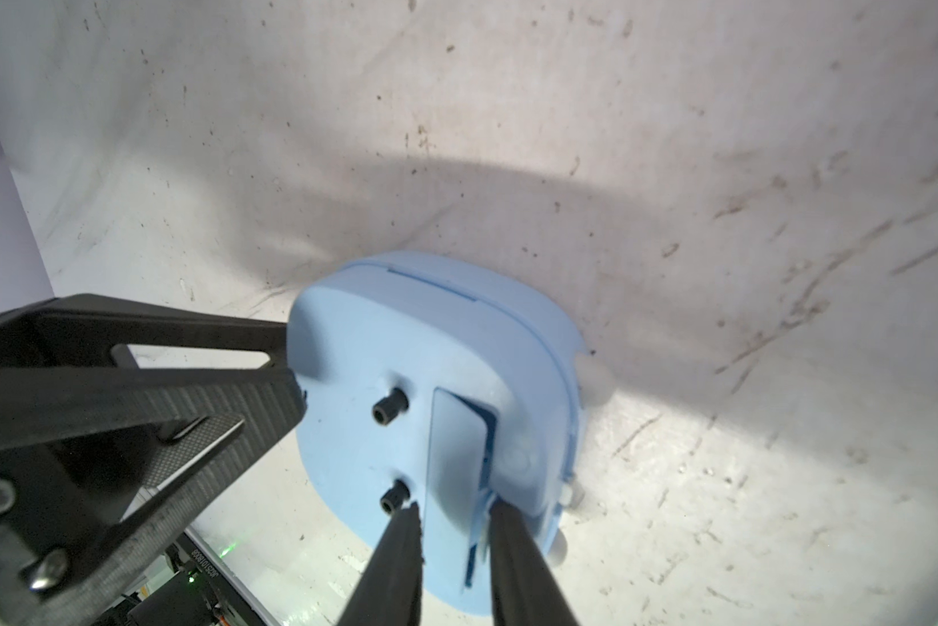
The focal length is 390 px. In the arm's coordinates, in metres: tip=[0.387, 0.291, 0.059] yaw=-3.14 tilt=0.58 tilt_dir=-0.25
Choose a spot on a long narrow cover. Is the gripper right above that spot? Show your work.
Long narrow cover: at (455, 449)
Going straight down, the gripper lands at: (460, 519)
Offset right in the image ≈ -0.002 m
Offset up in the image ≈ 0.019 m
Image right, in the arm's axes = (cos(yaw), sin(yaw)) = (cos(-3.14), sin(-3.14)) = (-1.000, -0.002)
Image up, in the arm's axes = (-sin(yaw), cos(yaw)) = (0.002, -1.000)
Move = offset right × image right + offset up × image up = -0.002 × (-1.000, -0.002) + 0.019 × (0.002, -1.000) = (0.002, -0.019) m
Target = tip + move = (0.387, 0.291) + (0.002, -0.019) = (0.389, 0.272) m
Distance to move = √(0.002² + (-0.019)²) = 0.019 m
Lined up (within 0.02 m)? 0.019 < 0.02, so yes
